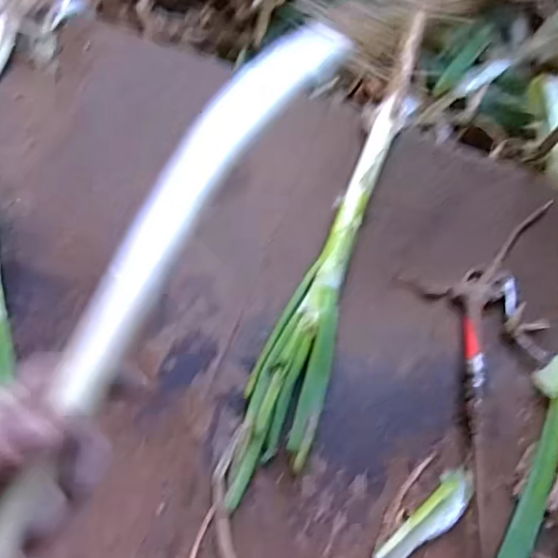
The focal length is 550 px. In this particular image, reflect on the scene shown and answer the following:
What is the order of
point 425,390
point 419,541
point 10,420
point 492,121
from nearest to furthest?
point 10,420, point 419,541, point 425,390, point 492,121

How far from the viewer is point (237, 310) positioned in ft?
1.942

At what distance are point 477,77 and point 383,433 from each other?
50.3 centimetres

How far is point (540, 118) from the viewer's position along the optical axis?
696mm

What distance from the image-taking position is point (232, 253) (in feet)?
1.999

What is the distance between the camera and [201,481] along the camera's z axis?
1.781 ft

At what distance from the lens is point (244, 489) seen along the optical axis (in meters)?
0.532

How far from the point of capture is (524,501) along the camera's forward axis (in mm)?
525

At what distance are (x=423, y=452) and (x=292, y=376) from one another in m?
0.157

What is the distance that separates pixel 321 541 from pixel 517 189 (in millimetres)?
430

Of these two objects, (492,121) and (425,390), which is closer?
(425,390)

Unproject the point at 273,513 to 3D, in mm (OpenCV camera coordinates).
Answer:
(-5, 228, 535)

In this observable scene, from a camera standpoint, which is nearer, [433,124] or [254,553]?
[254,553]

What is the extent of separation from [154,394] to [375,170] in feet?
1.091

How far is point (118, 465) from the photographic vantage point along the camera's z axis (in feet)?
1.814

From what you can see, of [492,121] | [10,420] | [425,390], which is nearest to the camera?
[10,420]

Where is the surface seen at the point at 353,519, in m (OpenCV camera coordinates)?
(0.074, 0.235, 0.534)

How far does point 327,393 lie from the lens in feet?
1.846

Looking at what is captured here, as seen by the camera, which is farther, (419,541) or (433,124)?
(433,124)

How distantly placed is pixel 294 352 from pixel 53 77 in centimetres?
42.9

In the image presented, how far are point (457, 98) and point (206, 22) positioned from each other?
0.409m

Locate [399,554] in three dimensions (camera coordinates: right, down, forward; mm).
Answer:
(114, 261, 511)

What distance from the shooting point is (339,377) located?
1.867 feet
